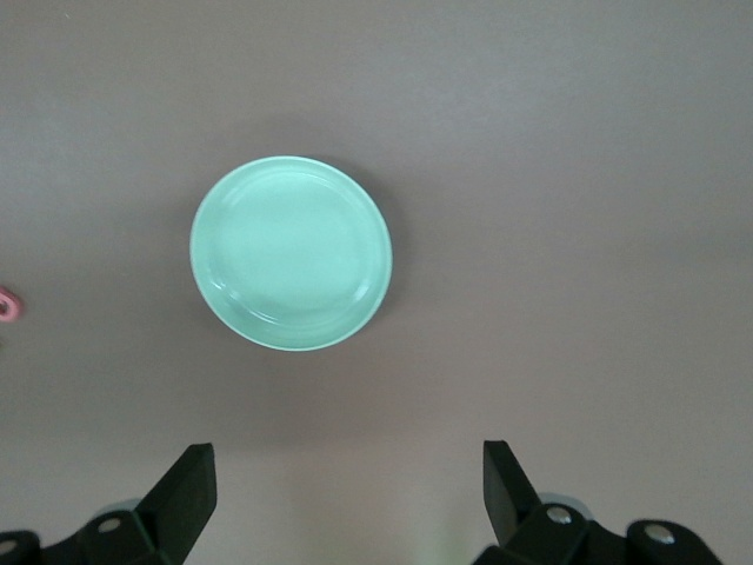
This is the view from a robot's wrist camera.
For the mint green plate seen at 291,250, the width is 19.7 centimeters.
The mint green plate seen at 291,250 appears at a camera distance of 47.0 centimeters.
